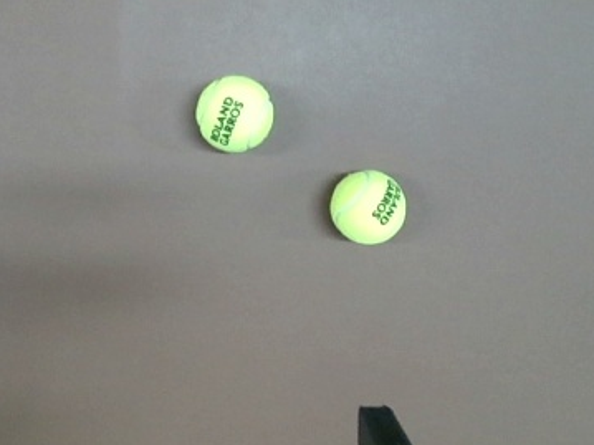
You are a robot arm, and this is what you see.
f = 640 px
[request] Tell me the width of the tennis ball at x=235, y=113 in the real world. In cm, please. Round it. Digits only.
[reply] 7
